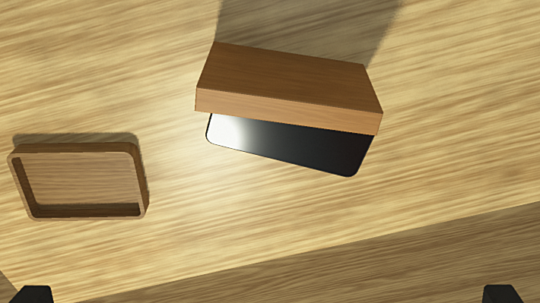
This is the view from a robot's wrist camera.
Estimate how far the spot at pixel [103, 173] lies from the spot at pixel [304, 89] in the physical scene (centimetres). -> 24.4 centimeters.
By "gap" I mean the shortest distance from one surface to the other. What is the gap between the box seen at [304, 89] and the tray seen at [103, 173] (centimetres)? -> 12.0 centimeters.
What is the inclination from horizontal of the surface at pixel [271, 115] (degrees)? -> 0°.
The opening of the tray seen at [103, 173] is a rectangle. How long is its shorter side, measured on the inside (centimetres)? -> 7.6 centimeters.
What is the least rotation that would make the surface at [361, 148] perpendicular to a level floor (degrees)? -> 90°.
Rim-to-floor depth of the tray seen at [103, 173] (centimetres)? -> 1.3 centimeters.
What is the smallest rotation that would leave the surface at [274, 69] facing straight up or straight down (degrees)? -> 90°.
